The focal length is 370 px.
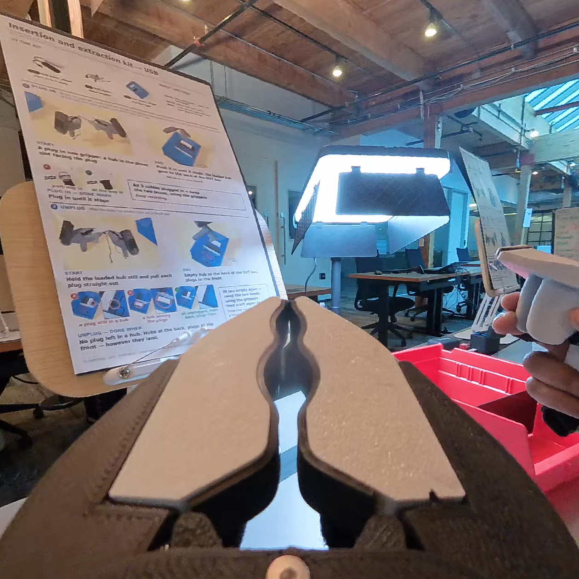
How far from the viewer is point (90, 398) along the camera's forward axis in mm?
2042

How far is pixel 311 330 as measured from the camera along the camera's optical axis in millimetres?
106

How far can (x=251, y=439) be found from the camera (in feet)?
0.234

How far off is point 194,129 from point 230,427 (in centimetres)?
59.1

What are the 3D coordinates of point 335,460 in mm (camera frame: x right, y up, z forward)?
(9, -33, 67)

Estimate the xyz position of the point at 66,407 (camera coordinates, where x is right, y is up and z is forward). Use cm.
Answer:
(-144.6, -78.3, 232.8)

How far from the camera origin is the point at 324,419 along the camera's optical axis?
0.076m

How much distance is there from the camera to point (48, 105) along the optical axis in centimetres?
45.6

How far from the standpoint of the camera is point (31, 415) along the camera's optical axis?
221.2 cm

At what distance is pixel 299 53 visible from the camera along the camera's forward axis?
16.543ft

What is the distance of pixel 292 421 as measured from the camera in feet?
2.004

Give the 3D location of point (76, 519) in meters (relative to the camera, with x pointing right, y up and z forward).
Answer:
(-0.035, -0.038, 0.057)

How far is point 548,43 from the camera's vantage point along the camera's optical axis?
14.869 ft
